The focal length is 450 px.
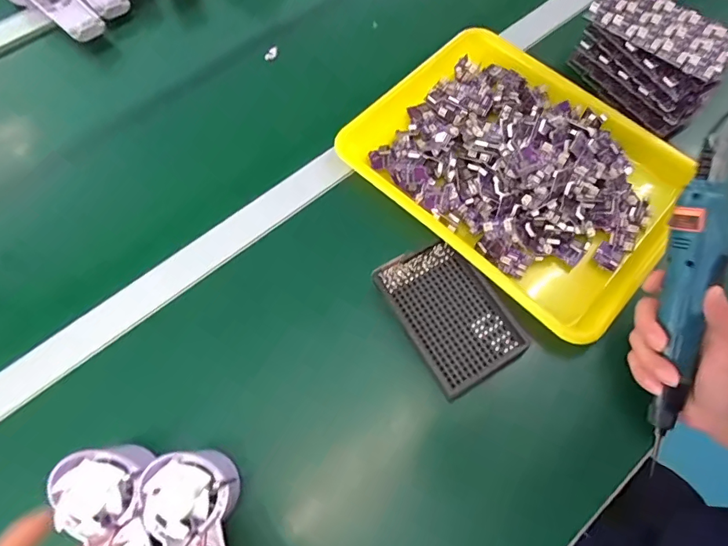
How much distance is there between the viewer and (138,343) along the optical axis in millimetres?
505

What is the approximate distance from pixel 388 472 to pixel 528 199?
0.335 metres

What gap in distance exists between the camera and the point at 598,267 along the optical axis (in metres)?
0.432

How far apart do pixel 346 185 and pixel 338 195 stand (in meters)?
0.015

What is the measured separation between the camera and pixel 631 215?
1.426ft

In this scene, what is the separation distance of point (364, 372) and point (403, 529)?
17.1 centimetres

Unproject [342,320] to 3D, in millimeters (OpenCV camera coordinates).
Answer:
(-23, 56, 532)

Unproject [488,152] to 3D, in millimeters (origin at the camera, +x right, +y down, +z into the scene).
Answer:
(129, -125, 454)

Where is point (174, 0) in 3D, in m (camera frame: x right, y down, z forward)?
(-0.271, -0.393, 0.681)

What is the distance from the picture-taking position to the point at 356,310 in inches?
20.82

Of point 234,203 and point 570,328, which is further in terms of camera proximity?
point 234,203

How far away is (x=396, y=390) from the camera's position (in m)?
0.521

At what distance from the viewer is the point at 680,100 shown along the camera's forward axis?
0.438 meters

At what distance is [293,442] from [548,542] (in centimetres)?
29.0

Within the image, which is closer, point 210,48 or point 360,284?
point 360,284

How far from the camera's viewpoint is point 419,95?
1.766 ft

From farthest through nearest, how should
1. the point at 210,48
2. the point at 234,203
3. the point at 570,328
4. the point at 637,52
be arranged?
1. the point at 234,203
2. the point at 210,48
3. the point at 637,52
4. the point at 570,328

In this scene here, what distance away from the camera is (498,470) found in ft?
1.584

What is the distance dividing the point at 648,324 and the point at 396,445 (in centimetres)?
29.9

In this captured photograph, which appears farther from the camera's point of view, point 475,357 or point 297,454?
point 297,454

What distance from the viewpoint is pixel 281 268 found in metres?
0.528

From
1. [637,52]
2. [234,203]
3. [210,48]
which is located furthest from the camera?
[234,203]

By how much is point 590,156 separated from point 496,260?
0.477 ft
